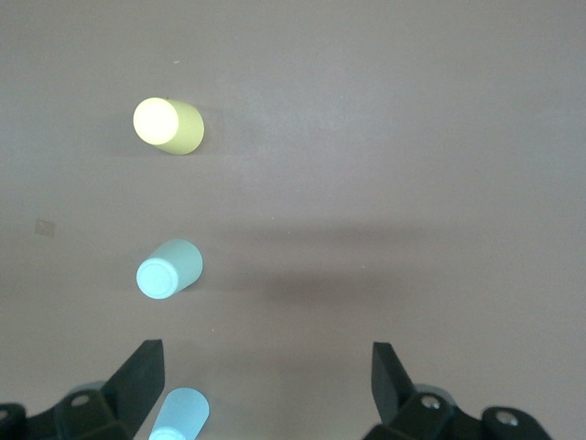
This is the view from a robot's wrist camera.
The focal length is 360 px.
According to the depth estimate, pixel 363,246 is 20.9 inches from the camera.
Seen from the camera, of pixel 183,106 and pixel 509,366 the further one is pixel 509,366.
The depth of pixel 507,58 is 19.1 inches.
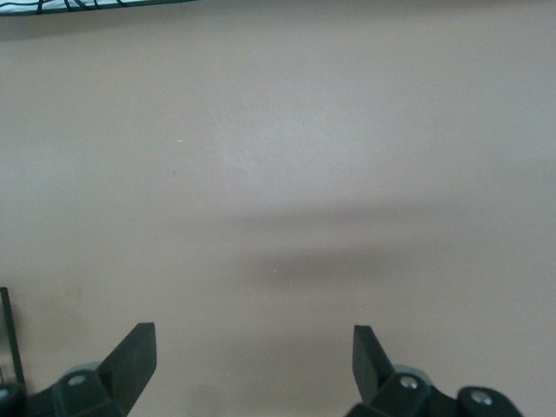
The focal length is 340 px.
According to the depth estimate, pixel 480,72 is 19.7 inches from the camera.
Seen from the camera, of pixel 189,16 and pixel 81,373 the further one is pixel 189,16.
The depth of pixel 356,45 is 20.0 inches.
